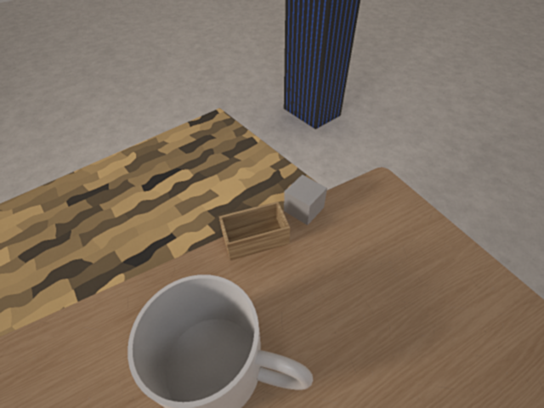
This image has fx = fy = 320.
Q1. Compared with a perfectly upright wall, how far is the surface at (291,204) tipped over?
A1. 0°

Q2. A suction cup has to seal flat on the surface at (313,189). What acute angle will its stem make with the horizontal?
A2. 90°

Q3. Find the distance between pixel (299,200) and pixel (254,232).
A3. 64 mm

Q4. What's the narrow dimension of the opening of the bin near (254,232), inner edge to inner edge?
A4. 34 mm

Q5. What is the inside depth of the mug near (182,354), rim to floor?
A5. 77 mm

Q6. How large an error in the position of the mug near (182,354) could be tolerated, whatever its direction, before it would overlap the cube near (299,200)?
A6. 135 mm

